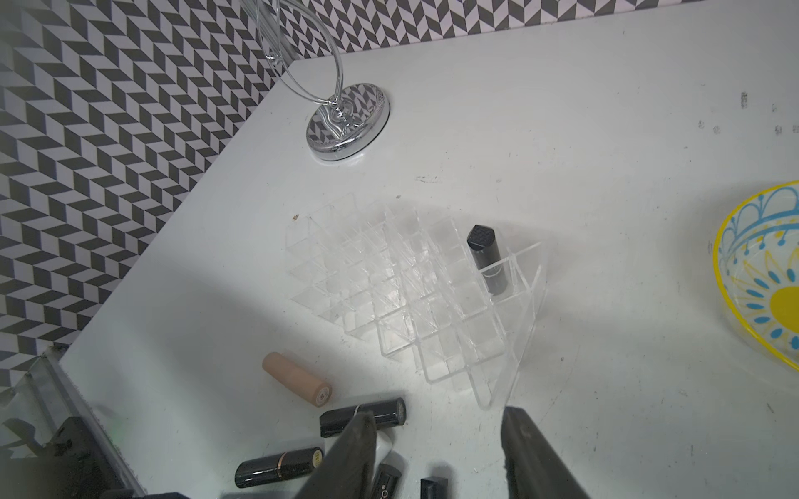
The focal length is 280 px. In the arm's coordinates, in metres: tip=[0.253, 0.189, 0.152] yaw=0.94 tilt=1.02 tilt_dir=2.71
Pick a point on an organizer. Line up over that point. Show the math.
Organizer: at (384, 265)
Going straight down, the gripper lands at: (487, 431)
Error right in the image ≈ -0.095 m
Error up in the image ≈ 0.149 m
Image right, in the arm's axes = (cos(yaw), sin(yaw)) = (cos(0.94), sin(0.94)) = (0.590, 0.808)
Image up, in the arm's axes = (-sin(yaw), cos(yaw)) = (-0.808, 0.590)
Move = error right * image right + error up * image up = -0.095 * (0.590, 0.808) + 0.149 * (-0.808, 0.590) = (-0.176, 0.011) m
Target = tip + move = (0.253, 0.189) + (-0.176, 0.011) = (0.077, 0.200) m
Distance to move = sqrt((-0.176)^2 + 0.011^2) = 0.176 m
Lined up before the move (within 0.02 m)? 0.176 >= 0.02, so no
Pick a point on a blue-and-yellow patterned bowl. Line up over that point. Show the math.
Blue-and-yellow patterned bowl: at (750, 274)
Going straight down, the gripper lands at: (487, 431)
Error right in the image ≈ 0.189 m
Error up in the image ≈ 0.087 m
Image right, in the arm's axes = (cos(yaw), sin(yaw)) = (cos(0.94), sin(0.94)) = (0.590, 0.808)
Image up, in the arm's axes = (-sin(yaw), cos(yaw)) = (-0.808, 0.590)
Move = error right * image right + error up * image up = 0.189 * (0.590, 0.808) + 0.087 * (-0.808, 0.590) = (0.041, 0.204) m
Target = tip + move = (0.253, 0.189) + (0.041, 0.204) = (0.294, 0.393) m
Distance to move = sqrt(0.041^2 + 0.204^2) = 0.208 m
Lined up before the move (within 0.02 m)? 0.208 >= 0.02, so no
